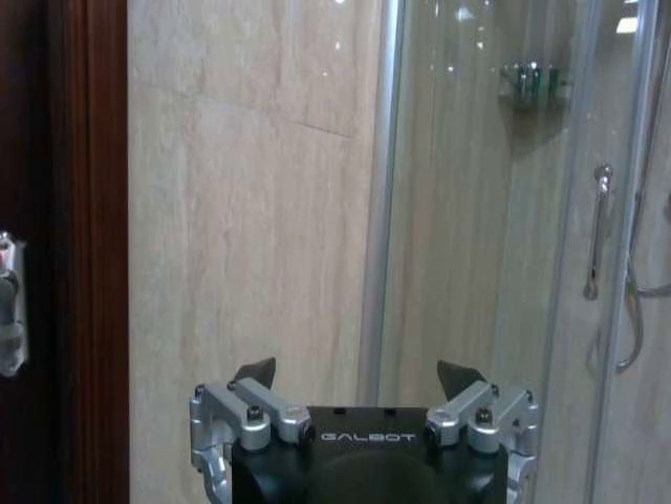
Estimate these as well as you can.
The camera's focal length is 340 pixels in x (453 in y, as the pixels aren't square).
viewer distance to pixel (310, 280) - 70.1 centimeters.
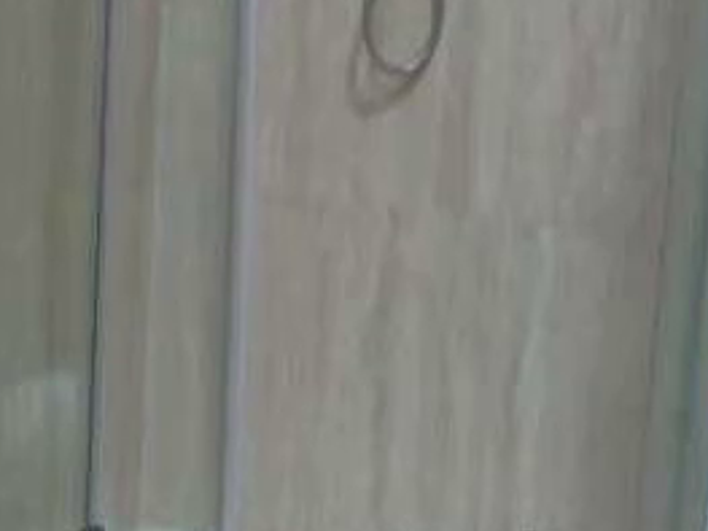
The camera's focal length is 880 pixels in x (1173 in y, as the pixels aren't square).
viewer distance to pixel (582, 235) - 128.8 centimeters.
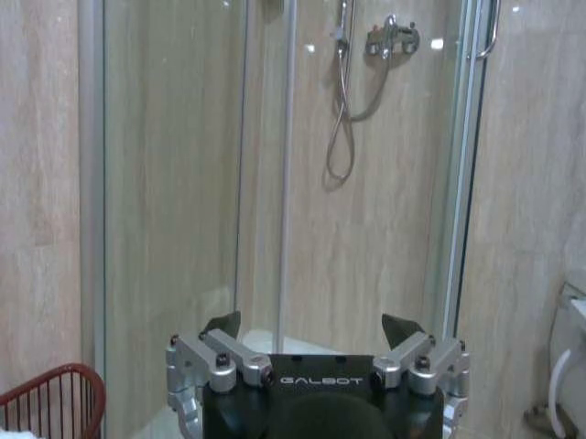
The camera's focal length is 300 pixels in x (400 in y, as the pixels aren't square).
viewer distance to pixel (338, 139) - 131.9 centimeters.
